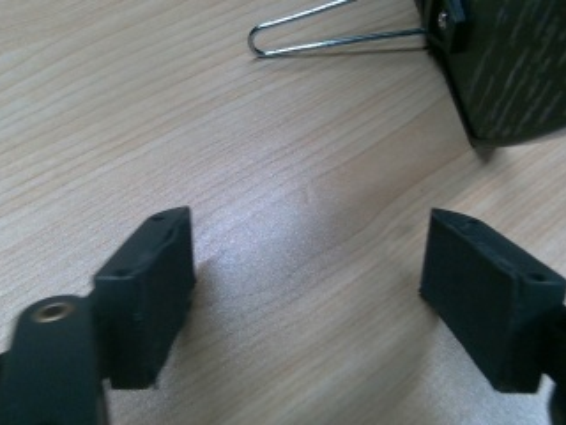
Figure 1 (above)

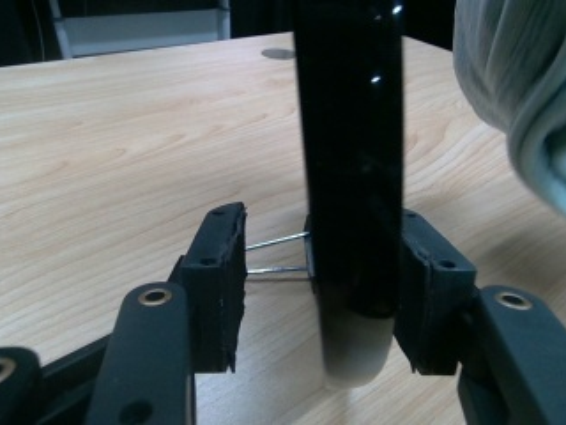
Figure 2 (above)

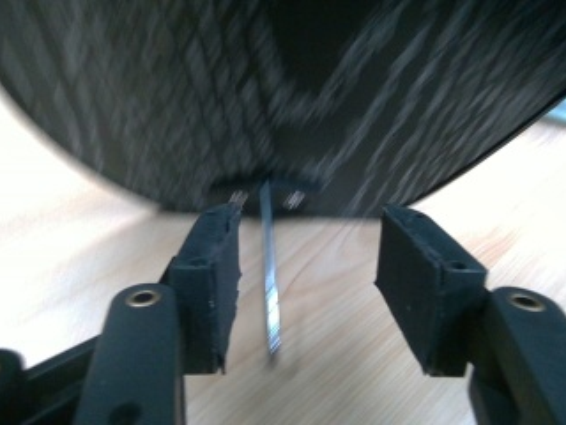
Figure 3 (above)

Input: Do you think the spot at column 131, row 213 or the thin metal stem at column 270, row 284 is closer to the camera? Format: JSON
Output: {"answer": "thin metal stem at column 270, row 284"}
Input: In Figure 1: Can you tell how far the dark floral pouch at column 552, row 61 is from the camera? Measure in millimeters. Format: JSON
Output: {"answer_mm": 73}
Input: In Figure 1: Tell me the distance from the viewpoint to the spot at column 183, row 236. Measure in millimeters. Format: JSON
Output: {"answer_mm": 87}
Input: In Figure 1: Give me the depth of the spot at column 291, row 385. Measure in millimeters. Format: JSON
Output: {"answer_mm": 93}
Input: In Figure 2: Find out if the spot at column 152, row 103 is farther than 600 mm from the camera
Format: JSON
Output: {"answer": false}
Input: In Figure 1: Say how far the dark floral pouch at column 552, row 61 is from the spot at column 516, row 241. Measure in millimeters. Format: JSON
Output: {"answer_mm": 55}
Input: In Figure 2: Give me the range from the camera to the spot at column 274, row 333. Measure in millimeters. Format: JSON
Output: {"answer_mm": 179}
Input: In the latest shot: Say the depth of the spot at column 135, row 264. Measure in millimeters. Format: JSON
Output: {"answer_mm": 164}
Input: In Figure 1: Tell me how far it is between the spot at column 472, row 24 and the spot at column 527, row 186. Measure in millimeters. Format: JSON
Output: {"answer_mm": 52}
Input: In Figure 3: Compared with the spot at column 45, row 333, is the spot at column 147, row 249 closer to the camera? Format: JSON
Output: {"answer": false}
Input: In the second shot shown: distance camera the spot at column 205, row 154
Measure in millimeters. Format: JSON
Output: {"answer_mm": 299}
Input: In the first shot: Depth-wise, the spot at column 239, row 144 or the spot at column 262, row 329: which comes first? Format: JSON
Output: {"answer": "spot at column 262, row 329"}
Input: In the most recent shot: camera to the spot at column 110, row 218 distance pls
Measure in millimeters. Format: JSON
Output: {"answer_mm": 183}
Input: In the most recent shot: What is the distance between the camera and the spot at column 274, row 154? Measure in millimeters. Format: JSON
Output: {"answer_mm": 142}
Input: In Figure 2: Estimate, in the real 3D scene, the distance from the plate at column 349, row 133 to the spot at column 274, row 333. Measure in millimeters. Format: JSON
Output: {"answer_mm": 137}
